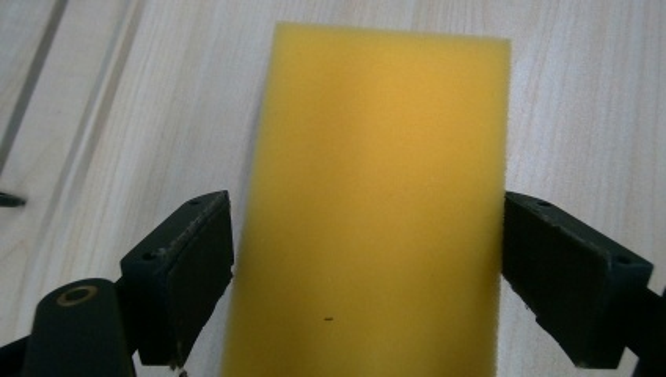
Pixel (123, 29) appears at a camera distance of 14.2 centimetres.
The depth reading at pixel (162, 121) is 13.5 centimetres.
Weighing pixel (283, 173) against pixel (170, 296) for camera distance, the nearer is pixel (170, 296).
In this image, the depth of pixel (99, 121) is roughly 13.6 centimetres.
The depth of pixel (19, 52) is 14.3 centimetres.
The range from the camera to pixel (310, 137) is 9.5 centimetres.
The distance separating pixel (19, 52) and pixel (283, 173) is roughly 13.9 centimetres.
